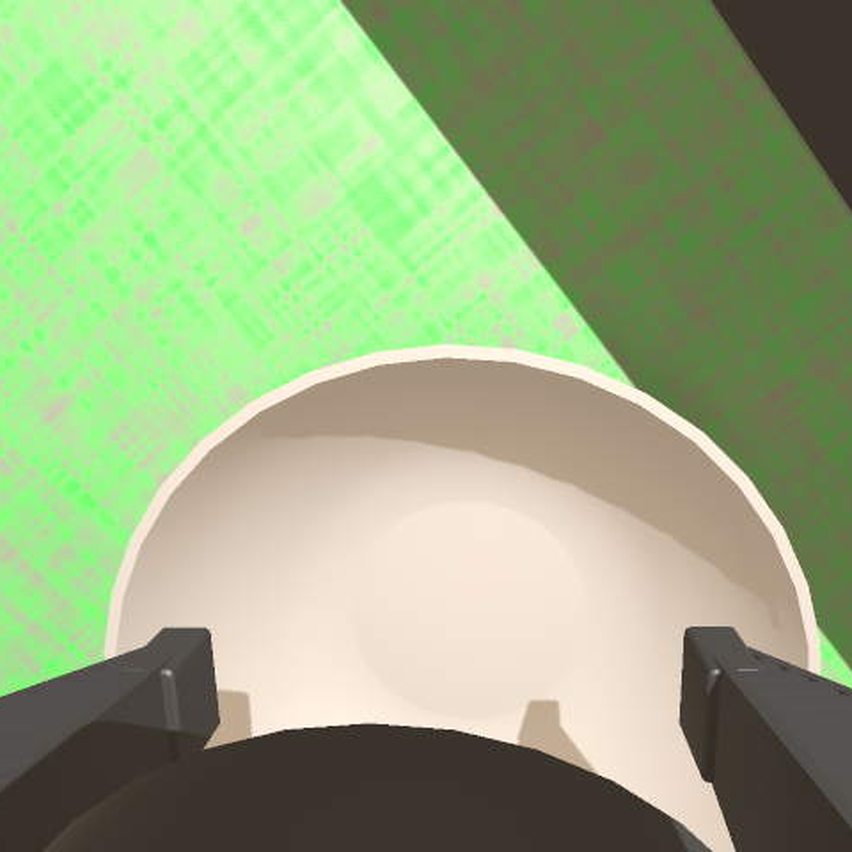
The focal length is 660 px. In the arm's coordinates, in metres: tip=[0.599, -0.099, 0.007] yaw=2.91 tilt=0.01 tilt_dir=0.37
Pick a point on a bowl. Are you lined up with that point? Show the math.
Bowl: at (467, 563)
Going straight down, the gripper lands at: (471, 511)
Error right in the picture ≈ -0.001 m
Error up in the picture ≈ -0.018 m
Picture right, in the arm's axes = (cos(yaw), sin(yaw)) = (cos(2.91), sin(2.91)) = (-0.973, 0.230)
Picture up, in the arm's axes = (-sin(yaw), cos(yaw)) = (-0.230, -0.973)
Move = error right · picture right + error up · picture up = -0.001 · (-0.973, 0.230) + (-0.018) · (-0.230, -0.973) = (0.005, 0.017) m
New position = tip + move = (0.599, -0.099) + (0.005, 0.017) = (0.604, -0.082) m
Distance to move = √(0.005² + 0.017²) = 0.018 m
Lined up (within 0.02 m)? 0.018 < 0.02, so yes
